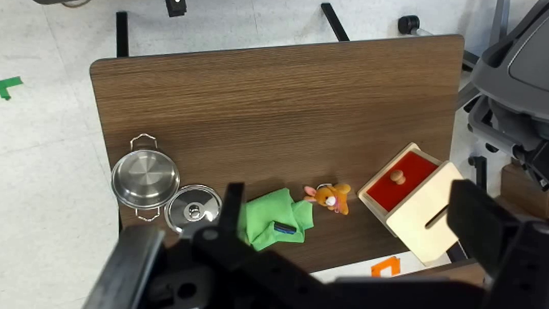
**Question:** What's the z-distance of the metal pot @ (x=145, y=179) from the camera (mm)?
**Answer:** The metal pot @ (x=145, y=179) sits about 615 millimetres away.

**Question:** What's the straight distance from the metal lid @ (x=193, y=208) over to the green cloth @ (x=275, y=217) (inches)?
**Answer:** About 5.6 inches apart.

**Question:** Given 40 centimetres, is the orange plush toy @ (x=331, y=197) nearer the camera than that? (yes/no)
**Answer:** No

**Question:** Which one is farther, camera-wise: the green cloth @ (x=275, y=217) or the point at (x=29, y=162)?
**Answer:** The point at (x=29, y=162).

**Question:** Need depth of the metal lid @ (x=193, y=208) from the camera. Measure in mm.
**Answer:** The metal lid @ (x=193, y=208) sits about 650 millimetres away.

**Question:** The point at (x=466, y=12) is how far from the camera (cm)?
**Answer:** Roughly 142.9 centimetres.

